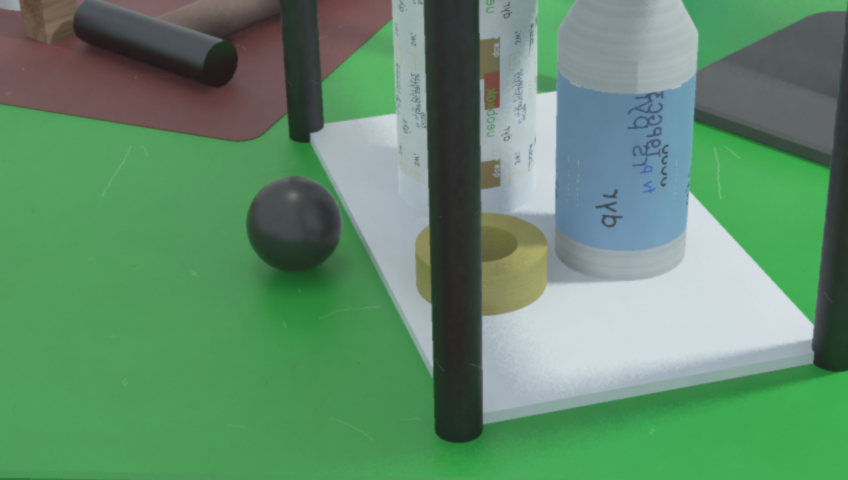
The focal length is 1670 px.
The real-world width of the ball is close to 4.2 centimeters.
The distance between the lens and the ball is 72.1 centimeters.
